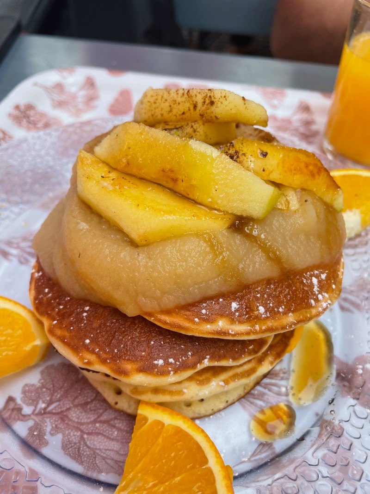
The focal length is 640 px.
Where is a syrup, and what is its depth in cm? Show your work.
Pixel: (311, 364)
Endpoints: (303, 404), (319, 322)
Span in pixels = √((319 - 303)² + (404 - 322)²) = 84 px
Physical span ≈ 3.5 cm
Depth = focal length × physical span / span in pixels = 640 × 3.5 / 84 = 26.7 cm
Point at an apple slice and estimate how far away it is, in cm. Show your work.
Pixel: (187, 169)
Endpoints: (105, 137), (274, 203)
Span in pixels = √((274 - 105)² + (203 - 137)²) = 181 px
Physical span ≈ 6.1 cm
Depth = focal length × physical span / span in pixels = 640 × 6.1 / 181 = 21.6 cm
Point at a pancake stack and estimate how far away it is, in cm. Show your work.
Pixel: (175, 336)
Endpoints: (37, 314), (318, 316)
Span in pixels = √((318 - 37)² + (316 - 314)²) = 281 px
Physical span ≈ 10.3 cm
Depth = focal length × physical span / span in pixels = 640 × 10.3 / 281 = 23.5 cm
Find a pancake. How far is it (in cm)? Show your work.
Pixel: (128, 339)
Endpoints: (33, 309), (254, 356)
Span in pixels = √((254 - 33)² + (356 - 309)²) = 226 px
Physical span ≈ 8.2 cm
Depth = focal length × physical span / span in pixels = 640 × 8.2 / 226 = 23.2 cm
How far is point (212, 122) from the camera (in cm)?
23.4
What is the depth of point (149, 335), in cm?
23.2
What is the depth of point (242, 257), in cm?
22.5
